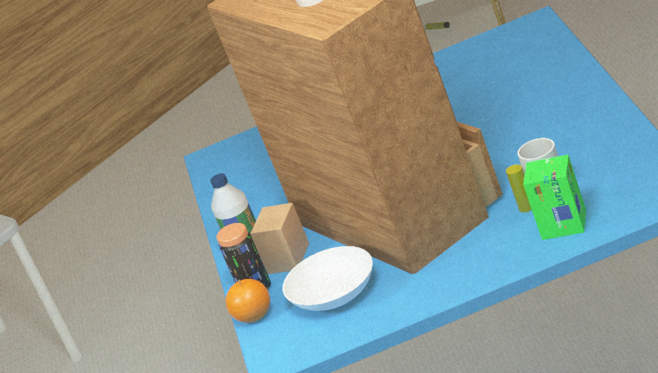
> Along the viewing direction, how far away is the bowl at (328,278)? Measure in m. Tell me briefly.
3.18 m from the camera.
> Along the viewing direction, how far away is the cylinder at (518,187)? Measure in m. Tell me briefly.
3.13 m from the camera.
> Along the viewing direction, how far away is the spot at (122,249)? Measure in m. Tell me briefly.
5.31 m from the camera.
